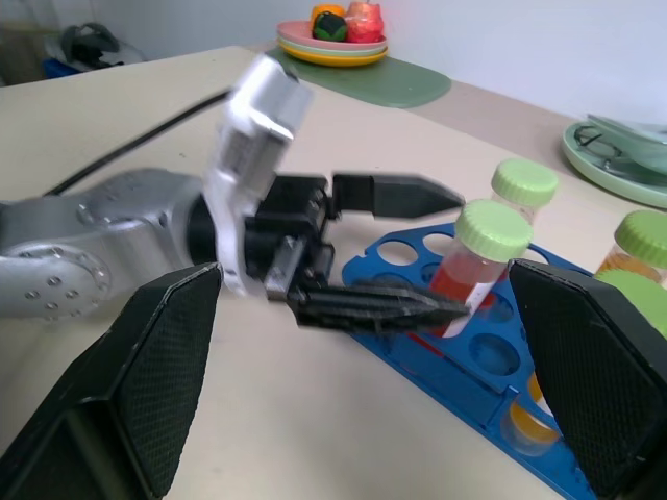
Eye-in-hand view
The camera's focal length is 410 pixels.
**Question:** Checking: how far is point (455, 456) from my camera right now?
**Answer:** around 0.225 m

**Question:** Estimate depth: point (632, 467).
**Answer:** around 0.061 m

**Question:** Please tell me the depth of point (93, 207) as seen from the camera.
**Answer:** around 0.207 m

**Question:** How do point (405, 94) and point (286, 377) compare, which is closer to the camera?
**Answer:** point (286, 377)

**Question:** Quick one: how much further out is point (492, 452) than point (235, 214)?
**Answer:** around 0.046 m

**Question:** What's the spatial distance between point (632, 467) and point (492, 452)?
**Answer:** around 0.191 m

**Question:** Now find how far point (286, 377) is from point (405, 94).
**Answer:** around 0.523 m

